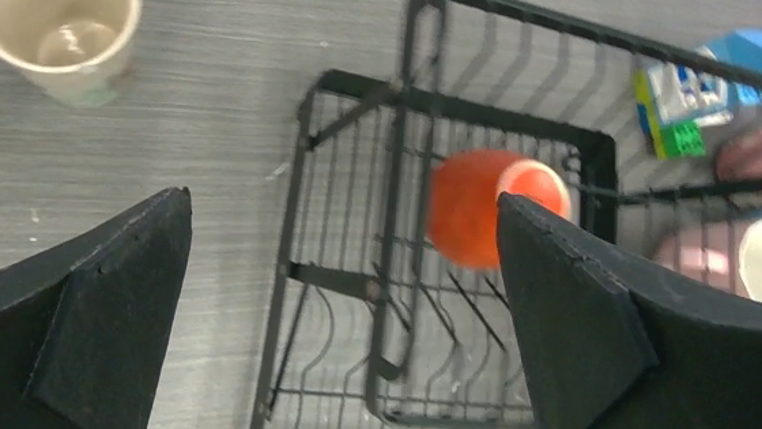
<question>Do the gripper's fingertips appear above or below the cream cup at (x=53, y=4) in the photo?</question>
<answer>below</answer>
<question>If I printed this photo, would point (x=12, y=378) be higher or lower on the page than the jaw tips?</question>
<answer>lower</answer>
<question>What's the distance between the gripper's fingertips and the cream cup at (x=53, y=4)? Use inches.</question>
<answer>about 14 in</answer>
